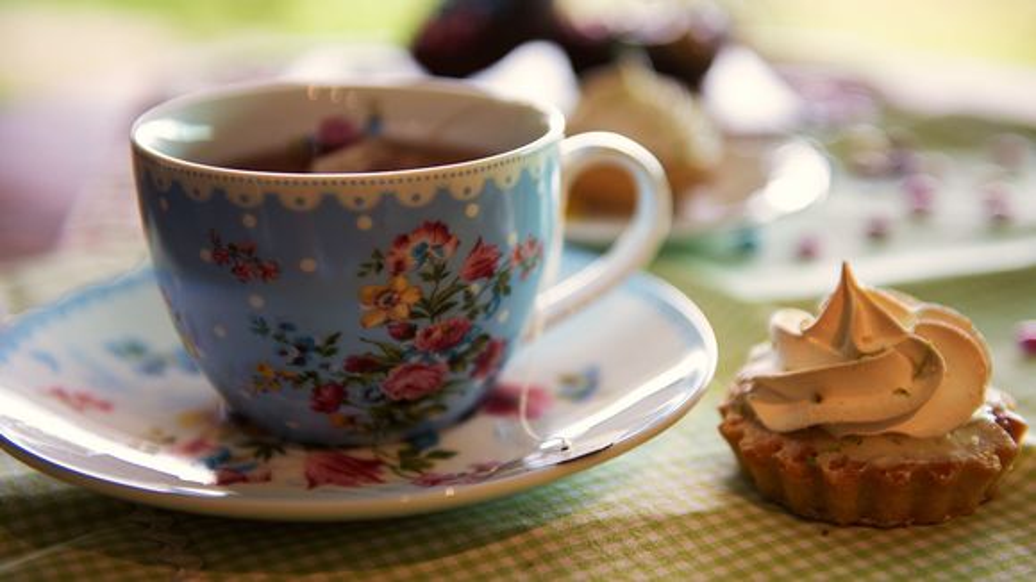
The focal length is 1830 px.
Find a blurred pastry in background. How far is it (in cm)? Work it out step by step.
Position in the image: (645, 125)
Endpoints: (568, 206), (688, 90)
Size in pixels = sqrt((688 - 568)**2 + (206 - 90)**2) = 167 px
Actual size ~ 5.4 cm
Distance from the camera = focal length * actual size / size in pixels = 1830 * 5.4 / 167 = 59.2 cm
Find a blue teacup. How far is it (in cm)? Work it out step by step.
Position in the image: (368, 249)
Endpoints: (154, 259), (663, 232)
Size in pixels = sqrt((663 - 154)**2 + (259 - 232)**2) = 510 px
Actual size ~ 10.7 cm
Distance from the camera = focal length * actual size / size in pixels = 1830 * 10.7 / 510 = 38.4 cm
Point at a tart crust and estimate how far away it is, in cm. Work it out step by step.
Position in the image: (874, 466)
Endpoints: (738, 463), (1010, 466)
Size in pixels = sqrt((1010 - 738)**2 + (466 - 463)**2) = 272 px
Actual size ~ 5.5 cm
Distance from the camera = focal length * actual size / size in pixels = 1830 * 5.5 / 272 = 37.0 cm
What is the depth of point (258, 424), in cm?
40.5
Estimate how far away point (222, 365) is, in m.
0.39
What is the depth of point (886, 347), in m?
0.38
